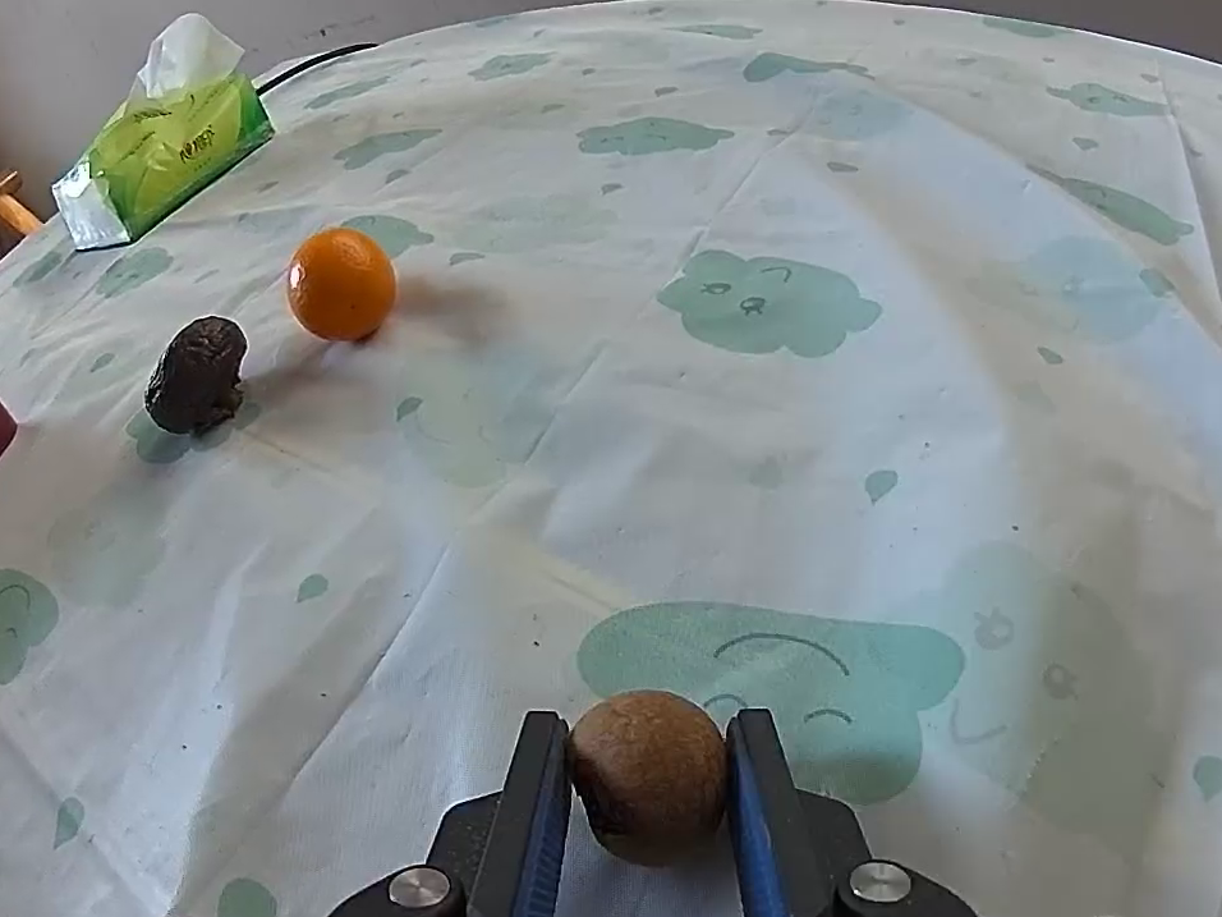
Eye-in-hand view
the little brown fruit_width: 0.9 inches
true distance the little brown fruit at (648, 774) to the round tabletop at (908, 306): 5.7 inches
